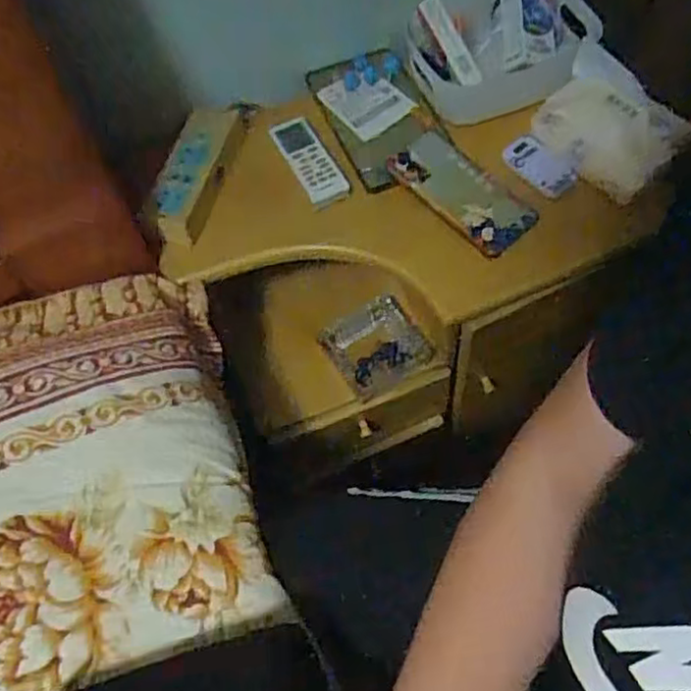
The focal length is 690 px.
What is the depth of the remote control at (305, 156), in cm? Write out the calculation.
Opposite edges: (286, 121), (336, 200)
Actual span parallel to the image plane: about 10.4 cm
Span in pixels = sqrt((336 - 286)^2 + (200 - 121)^2) = 93 px
Depth = focal length * actual span / span in pixels = 690 * 10.4 / 93 = 77.2 cm
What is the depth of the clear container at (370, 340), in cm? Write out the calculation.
Opposite edges: (337, 369), (411, 317)
Actual span parallel to the image plane: about 11.0 cm
Span in pixels = sqrt((411 - 337)^2 + (369 - 317)^2) = 90 px
Depth = focal length * actual span / span in pixels = 690 * 11.0 / 90 = 84.3 cm
